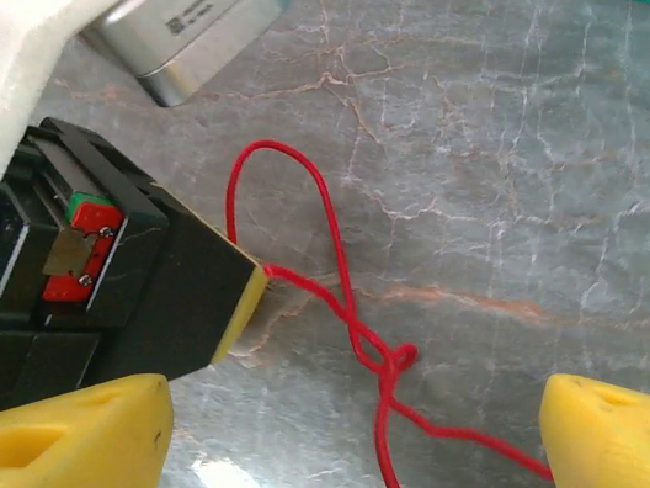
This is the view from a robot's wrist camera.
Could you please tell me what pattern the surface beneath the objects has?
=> It has a marble-like pattern of pale and rusty-brown veins.
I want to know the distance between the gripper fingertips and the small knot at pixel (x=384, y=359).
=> 7.3 centimeters.
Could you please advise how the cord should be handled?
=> Grip it gently, without yanking.
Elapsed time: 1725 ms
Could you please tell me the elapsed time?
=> 1725 ms
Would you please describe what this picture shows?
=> A looped red cord lies on a grey, veined surface beside a black device with a yellow edge, with yellow gripper fingers at the bottom corners and a silver metallic object near the top.
